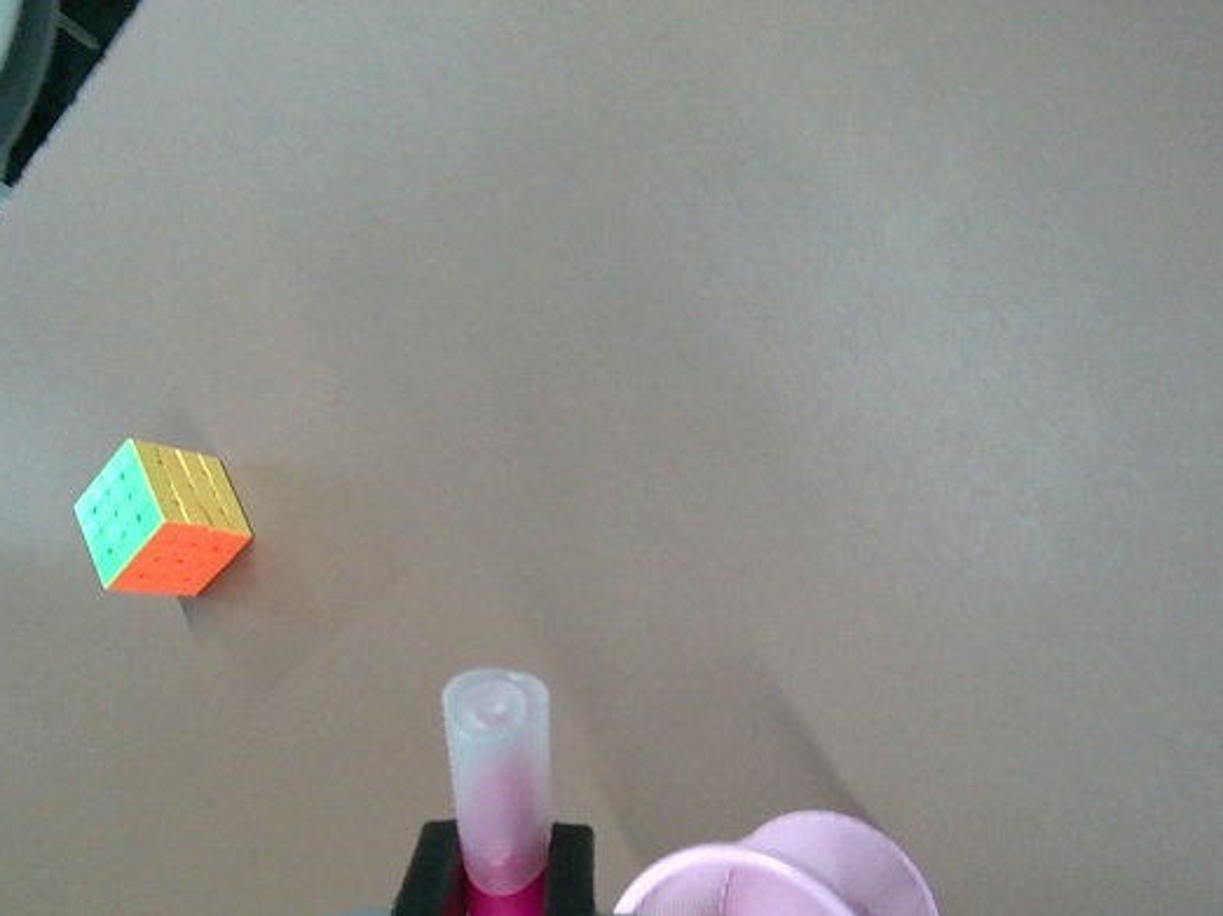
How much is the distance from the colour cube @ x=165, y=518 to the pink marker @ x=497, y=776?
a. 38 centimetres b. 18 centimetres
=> a
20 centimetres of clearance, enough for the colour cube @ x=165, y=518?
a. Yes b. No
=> a
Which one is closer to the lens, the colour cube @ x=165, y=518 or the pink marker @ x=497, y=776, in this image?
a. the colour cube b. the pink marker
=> b
